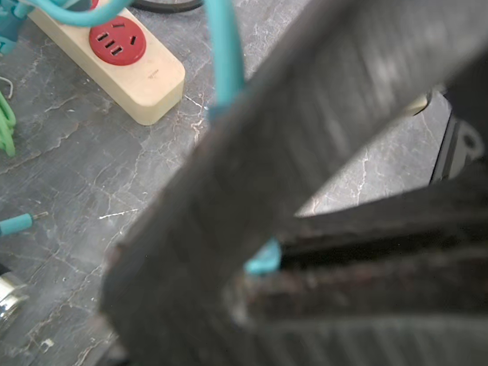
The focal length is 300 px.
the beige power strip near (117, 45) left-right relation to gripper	Left
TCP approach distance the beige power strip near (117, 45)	16 cm
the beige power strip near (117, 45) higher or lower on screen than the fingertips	Higher
